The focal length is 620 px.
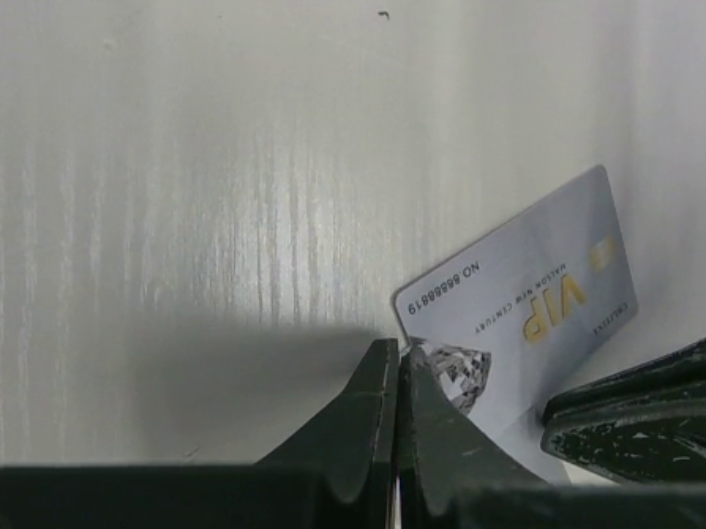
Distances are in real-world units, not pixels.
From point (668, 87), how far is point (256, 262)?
0.151 metres

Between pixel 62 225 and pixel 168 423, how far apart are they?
0.044 meters

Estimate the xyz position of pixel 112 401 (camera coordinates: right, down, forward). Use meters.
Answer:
(-0.047, 0.027, 0.122)

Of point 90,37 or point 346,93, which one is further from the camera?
point 346,93

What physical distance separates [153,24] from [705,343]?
0.153 m

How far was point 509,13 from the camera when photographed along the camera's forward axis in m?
0.161

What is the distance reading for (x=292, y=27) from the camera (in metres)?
0.133

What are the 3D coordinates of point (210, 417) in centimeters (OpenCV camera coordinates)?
(-3.0, 3.3, 13.3)

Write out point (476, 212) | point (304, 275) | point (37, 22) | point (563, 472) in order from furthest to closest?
point (563, 472) > point (476, 212) > point (304, 275) > point (37, 22)

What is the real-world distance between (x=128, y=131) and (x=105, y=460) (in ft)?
0.210

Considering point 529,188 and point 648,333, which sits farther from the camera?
point 648,333

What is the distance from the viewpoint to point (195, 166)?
12.6 cm

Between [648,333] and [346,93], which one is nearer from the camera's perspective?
[346,93]

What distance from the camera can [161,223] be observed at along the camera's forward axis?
12.4 centimetres

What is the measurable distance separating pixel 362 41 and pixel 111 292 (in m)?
0.077

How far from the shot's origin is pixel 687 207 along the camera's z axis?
0.209 meters

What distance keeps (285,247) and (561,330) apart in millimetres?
94

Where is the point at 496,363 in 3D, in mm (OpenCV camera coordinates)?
(41, 28, 171)

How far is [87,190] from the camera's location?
11.7 cm

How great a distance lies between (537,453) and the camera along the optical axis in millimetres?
184

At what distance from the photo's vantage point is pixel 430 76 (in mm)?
151

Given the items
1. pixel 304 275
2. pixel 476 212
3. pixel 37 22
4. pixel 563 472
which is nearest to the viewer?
pixel 37 22

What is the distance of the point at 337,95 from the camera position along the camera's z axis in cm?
13.9
